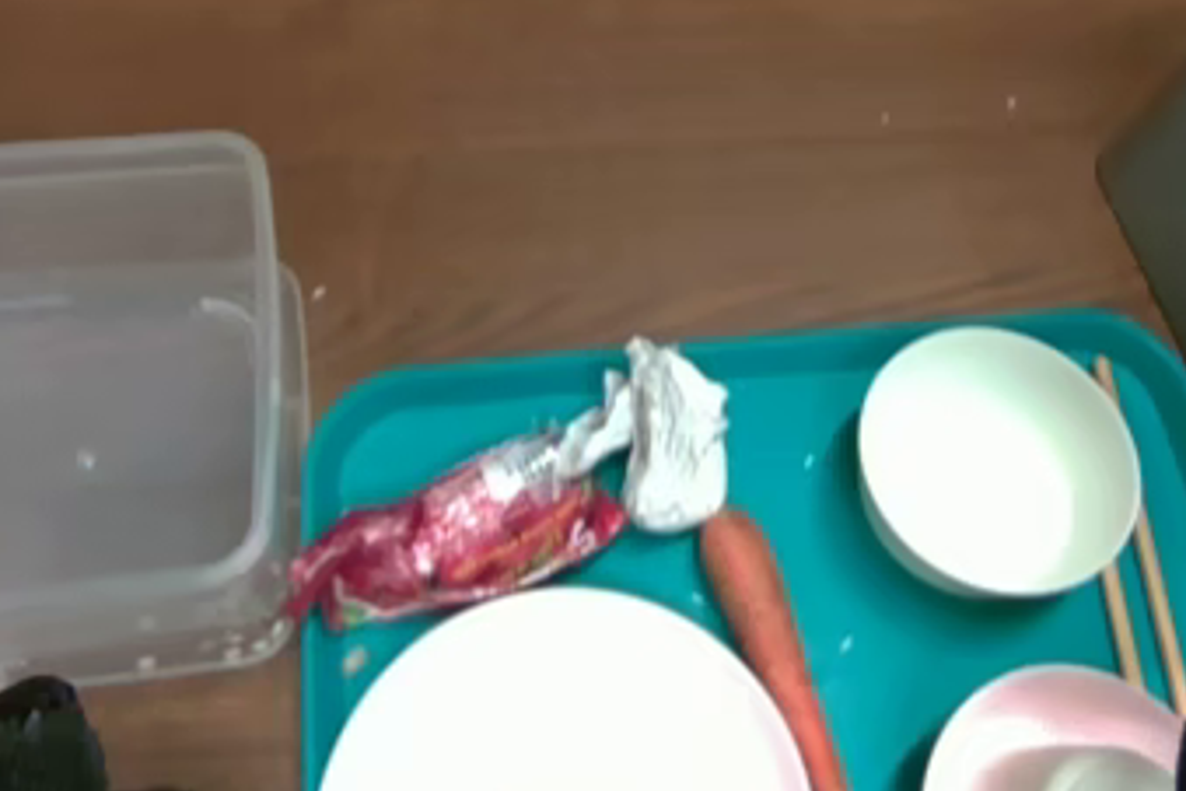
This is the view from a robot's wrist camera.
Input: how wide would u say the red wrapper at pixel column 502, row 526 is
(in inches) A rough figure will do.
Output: 2 in
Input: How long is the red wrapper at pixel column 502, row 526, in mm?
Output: 130 mm
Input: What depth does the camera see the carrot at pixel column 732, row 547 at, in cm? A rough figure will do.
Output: 47 cm
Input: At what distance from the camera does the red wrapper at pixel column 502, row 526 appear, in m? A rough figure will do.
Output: 0.47 m
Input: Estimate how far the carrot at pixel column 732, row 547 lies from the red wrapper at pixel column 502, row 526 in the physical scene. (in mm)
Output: 96 mm
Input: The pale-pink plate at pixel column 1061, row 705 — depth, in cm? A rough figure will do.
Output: 44 cm
